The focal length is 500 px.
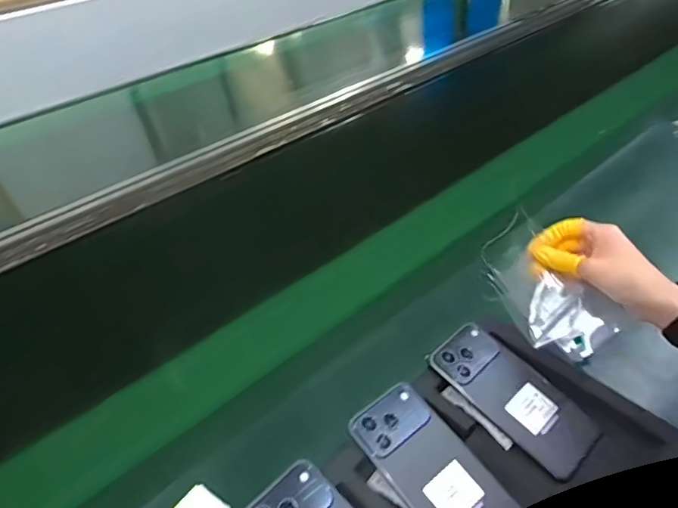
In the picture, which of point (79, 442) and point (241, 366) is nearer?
point (79, 442)

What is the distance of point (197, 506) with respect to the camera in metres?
0.45

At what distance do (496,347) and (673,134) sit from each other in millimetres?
684

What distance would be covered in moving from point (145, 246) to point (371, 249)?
0.70 metres

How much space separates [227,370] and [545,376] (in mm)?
568

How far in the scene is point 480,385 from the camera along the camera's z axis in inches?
19.69

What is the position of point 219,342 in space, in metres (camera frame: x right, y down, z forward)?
(-0.216, 0.159, 0.908)

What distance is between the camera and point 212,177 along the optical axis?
88.7 centimetres

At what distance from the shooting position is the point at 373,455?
44.7 centimetres

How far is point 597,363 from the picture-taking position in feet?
1.93

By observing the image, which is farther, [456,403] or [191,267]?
[191,267]

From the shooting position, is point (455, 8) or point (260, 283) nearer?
point (260, 283)

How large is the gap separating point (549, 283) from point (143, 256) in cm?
64.4

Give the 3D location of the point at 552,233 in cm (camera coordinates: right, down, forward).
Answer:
(22.3, -2.1, 52.5)

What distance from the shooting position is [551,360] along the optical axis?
51.8 centimetres

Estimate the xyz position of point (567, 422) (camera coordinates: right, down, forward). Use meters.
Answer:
(0.219, 0.162, 0.482)

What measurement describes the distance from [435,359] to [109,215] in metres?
0.59

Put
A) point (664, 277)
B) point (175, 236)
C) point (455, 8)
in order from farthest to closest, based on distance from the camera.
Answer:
point (455, 8) > point (175, 236) > point (664, 277)

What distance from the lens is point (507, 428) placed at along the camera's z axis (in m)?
0.48

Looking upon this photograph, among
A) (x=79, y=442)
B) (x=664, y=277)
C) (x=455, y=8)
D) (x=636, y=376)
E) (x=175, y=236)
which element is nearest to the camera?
(x=664, y=277)

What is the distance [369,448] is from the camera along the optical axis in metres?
0.45

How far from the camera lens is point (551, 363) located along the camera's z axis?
1.695 ft

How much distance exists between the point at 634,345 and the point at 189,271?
0.69 m
